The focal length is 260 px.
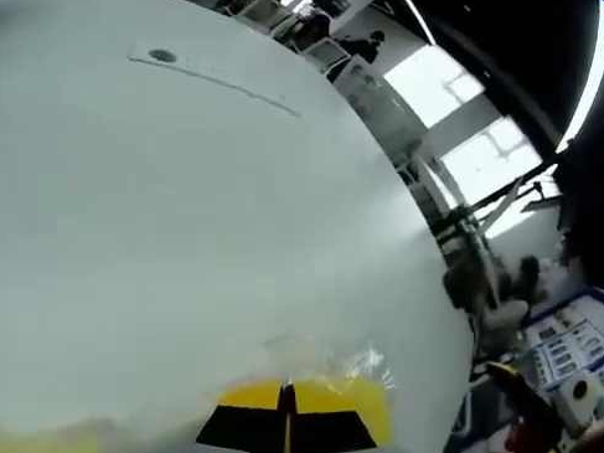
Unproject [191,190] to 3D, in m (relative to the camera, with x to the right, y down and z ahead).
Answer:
(-0.081, -0.028, 0.181)

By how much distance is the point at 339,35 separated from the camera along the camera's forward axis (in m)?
4.686

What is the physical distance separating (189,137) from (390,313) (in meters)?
0.285

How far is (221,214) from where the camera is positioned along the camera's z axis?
0.190 m

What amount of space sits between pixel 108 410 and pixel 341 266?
0.236 m

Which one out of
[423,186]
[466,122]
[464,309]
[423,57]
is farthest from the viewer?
[423,57]

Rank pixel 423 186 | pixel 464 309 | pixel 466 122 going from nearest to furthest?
pixel 464 309 < pixel 423 186 < pixel 466 122

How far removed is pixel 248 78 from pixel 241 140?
19.2 centimetres

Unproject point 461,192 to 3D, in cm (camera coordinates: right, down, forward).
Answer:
(264.4, -62.4, 375.8)

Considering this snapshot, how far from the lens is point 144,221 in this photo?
14.2 cm

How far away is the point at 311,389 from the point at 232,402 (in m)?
0.033

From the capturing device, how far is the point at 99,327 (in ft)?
0.305

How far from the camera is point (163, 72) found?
9.18 inches

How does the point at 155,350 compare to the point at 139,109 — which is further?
the point at 139,109

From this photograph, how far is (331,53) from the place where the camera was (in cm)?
231.3

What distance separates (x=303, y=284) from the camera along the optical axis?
21.1 cm

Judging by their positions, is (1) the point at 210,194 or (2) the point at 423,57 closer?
(1) the point at 210,194

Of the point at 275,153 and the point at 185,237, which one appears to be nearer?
the point at 185,237

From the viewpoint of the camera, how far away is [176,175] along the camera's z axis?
0.585 ft

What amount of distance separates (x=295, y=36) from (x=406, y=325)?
3198 millimetres

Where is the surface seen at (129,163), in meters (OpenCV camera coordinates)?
(-0.120, -0.049, 0.153)

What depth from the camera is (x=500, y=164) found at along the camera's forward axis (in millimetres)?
3344

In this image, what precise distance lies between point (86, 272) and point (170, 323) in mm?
55
